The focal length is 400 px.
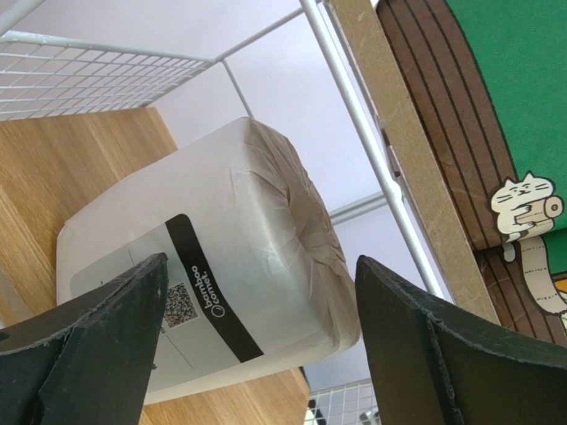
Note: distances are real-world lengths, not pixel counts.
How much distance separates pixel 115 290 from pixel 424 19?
0.123 meters

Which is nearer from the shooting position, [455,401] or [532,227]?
[455,401]

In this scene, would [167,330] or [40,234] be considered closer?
[167,330]

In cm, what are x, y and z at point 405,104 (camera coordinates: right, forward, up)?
(3.0, 10.1, 2.7)

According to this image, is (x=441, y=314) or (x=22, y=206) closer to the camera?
(x=441, y=314)

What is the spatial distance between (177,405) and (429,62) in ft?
0.674

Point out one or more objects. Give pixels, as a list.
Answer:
- shelved white roll [234,202]

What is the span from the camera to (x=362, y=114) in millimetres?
103

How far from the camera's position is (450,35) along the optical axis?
123 millimetres

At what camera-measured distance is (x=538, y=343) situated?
78 mm

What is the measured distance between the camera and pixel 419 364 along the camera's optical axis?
9.1 cm

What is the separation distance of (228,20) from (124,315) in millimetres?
341

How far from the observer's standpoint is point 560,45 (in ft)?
0.376

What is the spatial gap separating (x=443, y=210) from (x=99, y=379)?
0.093 metres

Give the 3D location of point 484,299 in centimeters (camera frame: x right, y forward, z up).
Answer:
(5.5, 11.2, -2.4)

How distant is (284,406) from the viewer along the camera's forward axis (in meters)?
0.319

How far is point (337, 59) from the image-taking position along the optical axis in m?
0.100

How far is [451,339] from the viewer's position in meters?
0.078
